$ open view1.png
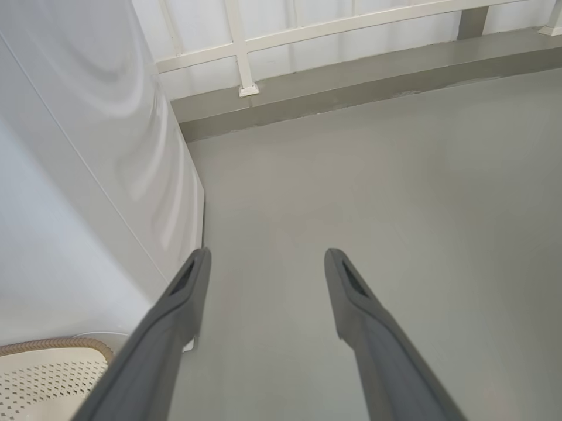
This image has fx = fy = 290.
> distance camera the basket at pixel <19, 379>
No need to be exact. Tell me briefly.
Approximately 382mm.
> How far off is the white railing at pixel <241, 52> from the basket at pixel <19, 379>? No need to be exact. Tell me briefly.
roughly 1109mm
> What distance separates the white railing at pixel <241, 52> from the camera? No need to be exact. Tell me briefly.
Depth: 1072mm.
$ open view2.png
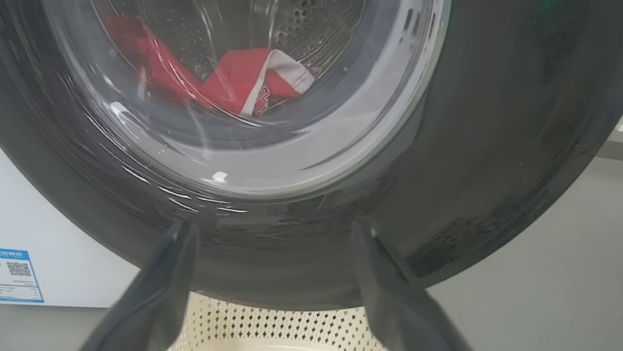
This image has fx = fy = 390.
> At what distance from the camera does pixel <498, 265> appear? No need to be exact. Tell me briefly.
About 918mm.
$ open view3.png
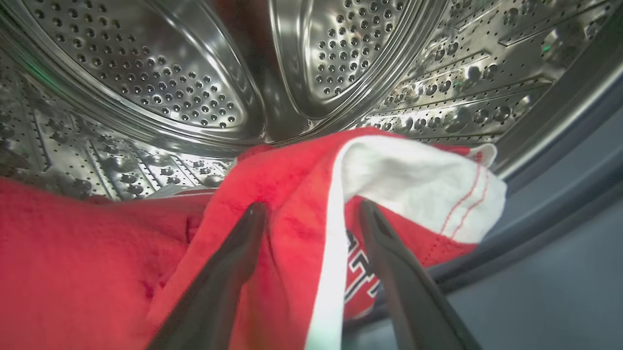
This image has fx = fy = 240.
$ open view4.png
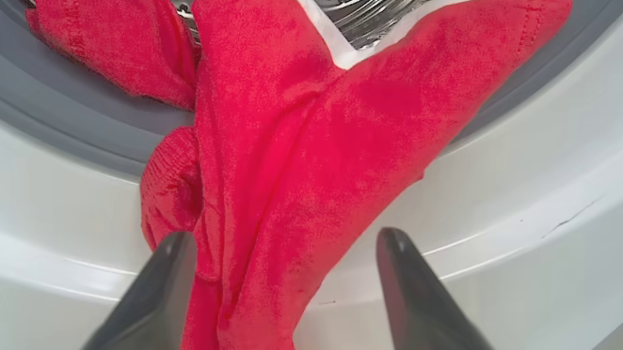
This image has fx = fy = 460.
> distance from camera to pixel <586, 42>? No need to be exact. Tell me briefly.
225mm from the camera.
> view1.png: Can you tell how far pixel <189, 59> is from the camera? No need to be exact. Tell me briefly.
Somewhere near 1073mm.
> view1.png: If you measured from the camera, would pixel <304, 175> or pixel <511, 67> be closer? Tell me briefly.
It's pixel <304, 175>.
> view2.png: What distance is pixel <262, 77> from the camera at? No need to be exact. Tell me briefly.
471mm from the camera.
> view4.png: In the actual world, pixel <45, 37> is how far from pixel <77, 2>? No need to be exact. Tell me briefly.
Just about 29mm.
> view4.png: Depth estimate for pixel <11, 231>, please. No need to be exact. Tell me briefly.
That's 260mm.
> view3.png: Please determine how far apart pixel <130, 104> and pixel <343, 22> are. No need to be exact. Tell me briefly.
Looks like 306mm.
